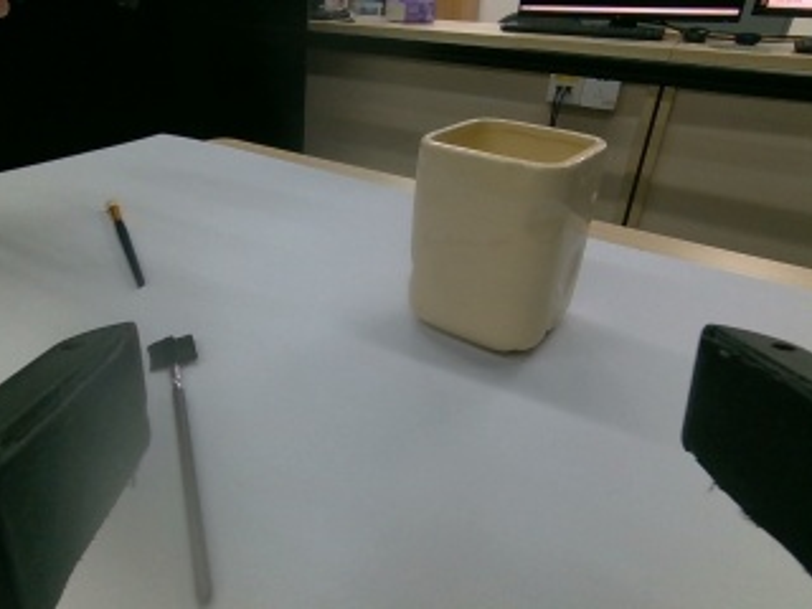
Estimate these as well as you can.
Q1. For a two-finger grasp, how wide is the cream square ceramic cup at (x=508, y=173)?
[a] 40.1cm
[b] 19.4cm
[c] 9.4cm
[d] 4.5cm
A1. [c] 9.4cm

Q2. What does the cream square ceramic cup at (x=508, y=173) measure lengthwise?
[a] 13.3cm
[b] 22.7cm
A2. [a] 13.3cm

